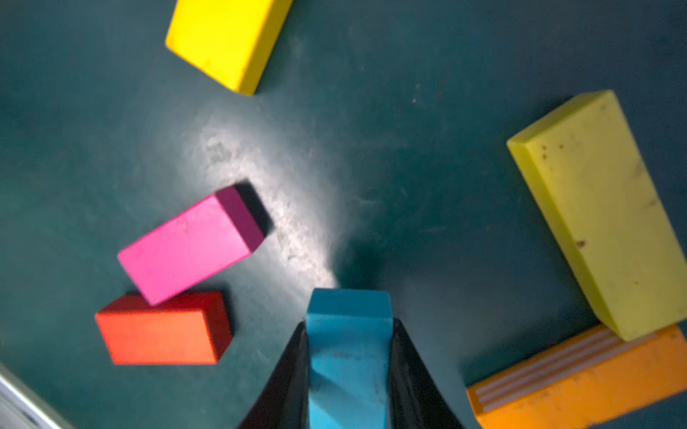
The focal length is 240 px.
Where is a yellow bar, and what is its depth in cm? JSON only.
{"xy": [223, 34], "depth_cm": 8.4}
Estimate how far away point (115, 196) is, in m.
0.12
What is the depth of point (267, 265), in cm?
12.1
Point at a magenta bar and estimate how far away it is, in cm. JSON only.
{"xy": [213, 236], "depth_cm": 10.3}
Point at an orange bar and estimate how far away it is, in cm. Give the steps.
Position in the image: (180, 331)
Edge pixels: (101, 332), (229, 327)
Size in pixels = √((229 - 101)² + (332 - 327)²) = 128 px
Real size ≈ 6.4 cm
Depth = focal length × real size / size in pixels = 240 × 6.4 / 128 = 12.0 cm
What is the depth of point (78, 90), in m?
0.11
